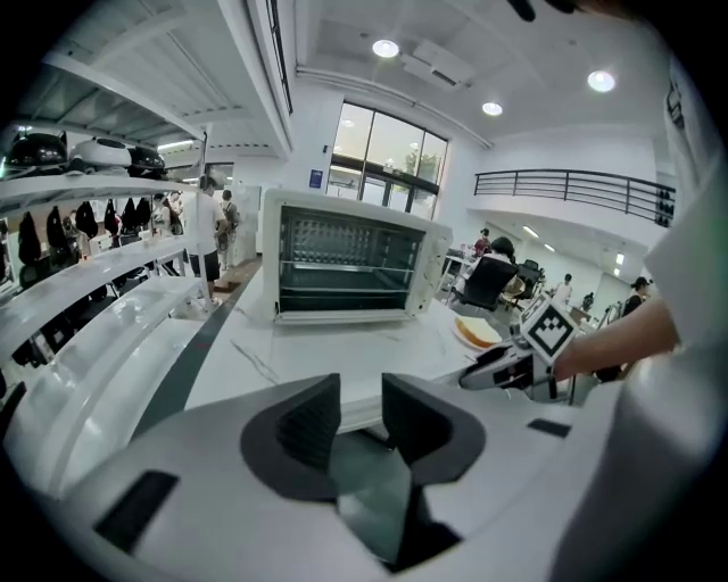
the spot at [510, 222]-the spot at [489, 258] closer to camera: the spot at [489, 258]
depth difference (the spot at [468, 309] farther than the spot at [337, 210]): 7.5 ft
the spot at [419, 312] / the spot at [337, 210] distance: 1.1 ft
Distance (the spot at [489, 258], the spot at [468, 309]): 4.6 ft
